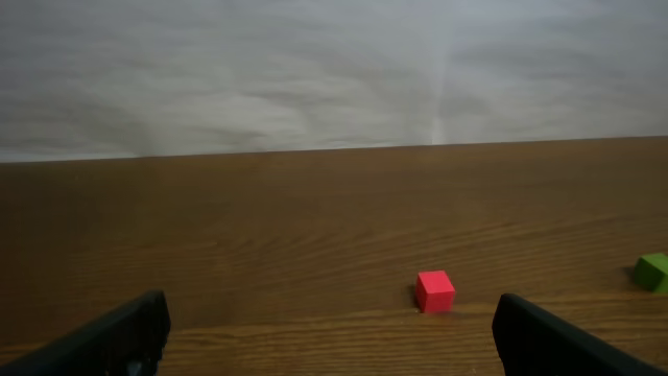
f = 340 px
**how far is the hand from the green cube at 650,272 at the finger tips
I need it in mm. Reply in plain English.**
Roughly 400 mm.

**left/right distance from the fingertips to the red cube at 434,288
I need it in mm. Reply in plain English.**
Approximately 86 mm to the right.

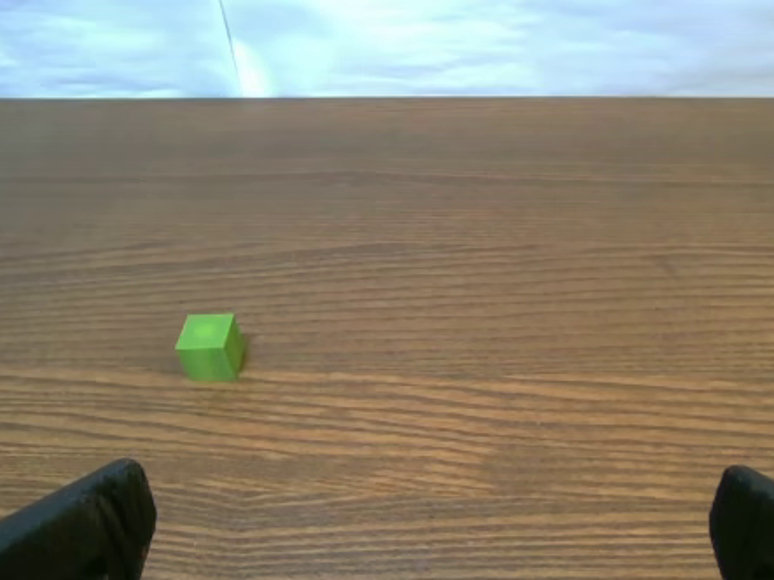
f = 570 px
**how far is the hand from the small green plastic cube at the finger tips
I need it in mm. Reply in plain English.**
Roughly 242 mm.

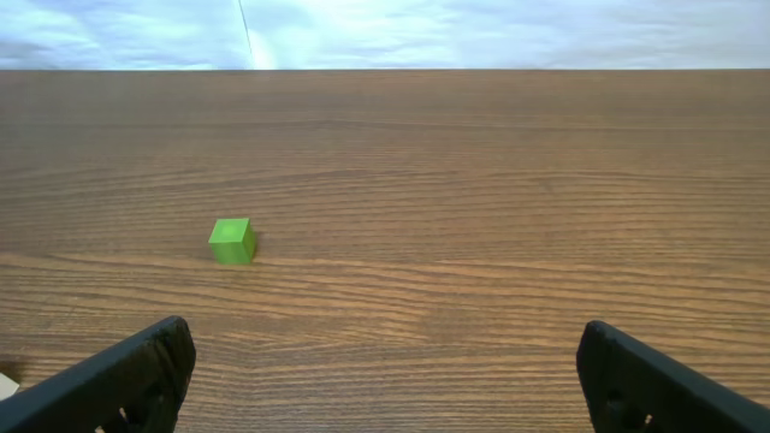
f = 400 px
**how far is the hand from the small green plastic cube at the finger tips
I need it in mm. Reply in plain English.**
Roughly 240 mm.

